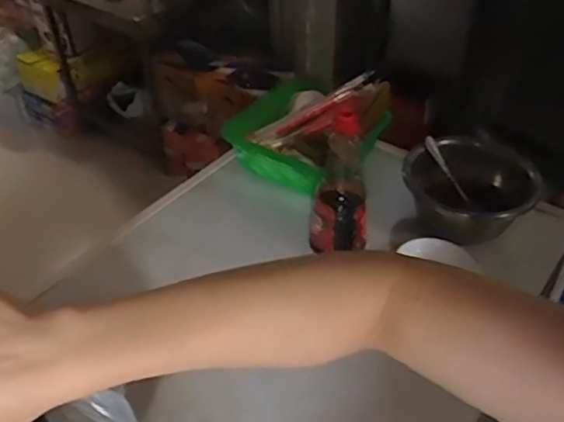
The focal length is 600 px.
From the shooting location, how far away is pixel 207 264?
0.790 metres

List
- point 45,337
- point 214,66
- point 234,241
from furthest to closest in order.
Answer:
point 214,66, point 234,241, point 45,337

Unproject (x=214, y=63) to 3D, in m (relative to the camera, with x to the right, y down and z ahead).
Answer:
(-0.239, -0.526, 2.127)

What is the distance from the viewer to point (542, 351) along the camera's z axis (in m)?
0.310

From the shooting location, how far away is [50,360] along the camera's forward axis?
0.332 meters

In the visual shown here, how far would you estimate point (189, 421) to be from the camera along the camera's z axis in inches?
24.56

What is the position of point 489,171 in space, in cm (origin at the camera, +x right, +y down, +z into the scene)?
(29.7, -5.7, 85.5)

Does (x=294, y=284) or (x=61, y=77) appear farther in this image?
(x=61, y=77)

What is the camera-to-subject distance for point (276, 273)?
0.371 meters

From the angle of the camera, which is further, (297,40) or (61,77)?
(61,77)

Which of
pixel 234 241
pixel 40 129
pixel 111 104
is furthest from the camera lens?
pixel 40 129

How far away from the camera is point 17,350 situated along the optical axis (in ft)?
1.077

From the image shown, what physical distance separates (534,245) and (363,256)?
0.556m

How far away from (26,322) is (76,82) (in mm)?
2359

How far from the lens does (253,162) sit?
2.906 ft

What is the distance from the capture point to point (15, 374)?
326 millimetres

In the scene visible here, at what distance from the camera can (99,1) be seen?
2125 millimetres

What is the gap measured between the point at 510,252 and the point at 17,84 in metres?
2.288

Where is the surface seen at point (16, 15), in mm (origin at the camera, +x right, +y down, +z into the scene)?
(-1125, -829, 2540)

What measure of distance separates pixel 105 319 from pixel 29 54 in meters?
2.473

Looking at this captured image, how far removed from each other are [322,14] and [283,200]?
0.340m

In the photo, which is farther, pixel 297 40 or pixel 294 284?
pixel 297 40

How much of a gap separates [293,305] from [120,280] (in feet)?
1.410
